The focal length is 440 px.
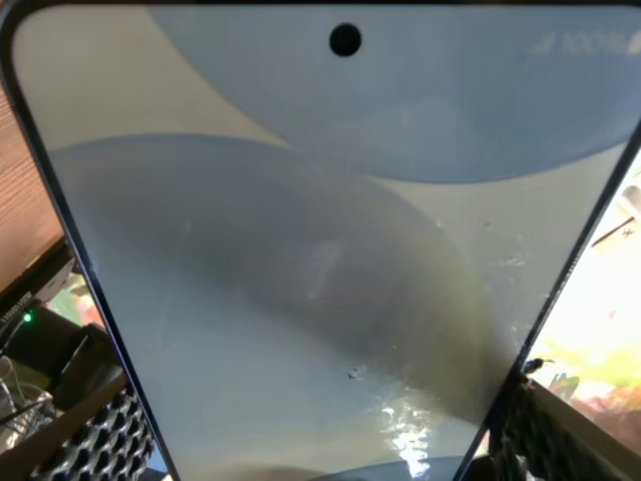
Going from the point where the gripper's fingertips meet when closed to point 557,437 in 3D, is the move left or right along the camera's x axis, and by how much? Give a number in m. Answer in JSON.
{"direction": "right", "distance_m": 0.045}

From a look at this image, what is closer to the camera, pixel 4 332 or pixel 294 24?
pixel 294 24

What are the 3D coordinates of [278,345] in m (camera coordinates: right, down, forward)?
(-0.007, 0.018, 0.075)

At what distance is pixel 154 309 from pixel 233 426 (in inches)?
1.33

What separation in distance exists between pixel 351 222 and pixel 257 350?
30 millimetres

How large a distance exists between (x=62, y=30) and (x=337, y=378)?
6.7 centimetres

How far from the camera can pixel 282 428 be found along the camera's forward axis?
88 millimetres

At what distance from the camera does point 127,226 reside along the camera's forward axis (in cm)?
6.1

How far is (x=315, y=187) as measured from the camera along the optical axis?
59 millimetres

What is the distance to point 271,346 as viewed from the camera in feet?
0.246

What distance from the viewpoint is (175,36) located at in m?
0.047

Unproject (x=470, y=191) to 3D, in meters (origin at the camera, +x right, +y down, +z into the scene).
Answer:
(0.020, -0.007, 0.059)

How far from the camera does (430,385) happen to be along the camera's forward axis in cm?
8.2

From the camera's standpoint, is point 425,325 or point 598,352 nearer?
point 425,325

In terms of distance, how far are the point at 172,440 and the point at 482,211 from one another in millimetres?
77

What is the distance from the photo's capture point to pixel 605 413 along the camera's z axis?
1.273 meters

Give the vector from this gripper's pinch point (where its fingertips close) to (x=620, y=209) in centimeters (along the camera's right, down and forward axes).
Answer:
(60.6, -9.7, 79.2)

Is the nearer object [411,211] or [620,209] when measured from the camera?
[411,211]

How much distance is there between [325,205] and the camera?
0.060 m

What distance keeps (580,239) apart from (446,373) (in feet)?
0.106

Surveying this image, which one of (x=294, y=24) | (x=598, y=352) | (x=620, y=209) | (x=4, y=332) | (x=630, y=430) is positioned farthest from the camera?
(x=630, y=430)

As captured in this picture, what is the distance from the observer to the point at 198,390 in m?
0.081

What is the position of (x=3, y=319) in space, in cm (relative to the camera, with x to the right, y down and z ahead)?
(-32.3, 8.1, 42.7)

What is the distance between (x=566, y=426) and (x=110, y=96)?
0.085 m

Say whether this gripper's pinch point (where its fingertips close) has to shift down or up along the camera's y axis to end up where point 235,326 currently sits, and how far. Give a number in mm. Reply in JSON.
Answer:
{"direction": "up", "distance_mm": 19}

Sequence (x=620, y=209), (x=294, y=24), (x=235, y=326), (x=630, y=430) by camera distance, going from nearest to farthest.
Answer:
(x=294, y=24) < (x=235, y=326) < (x=620, y=209) < (x=630, y=430)

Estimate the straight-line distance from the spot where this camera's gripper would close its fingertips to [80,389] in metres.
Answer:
0.428
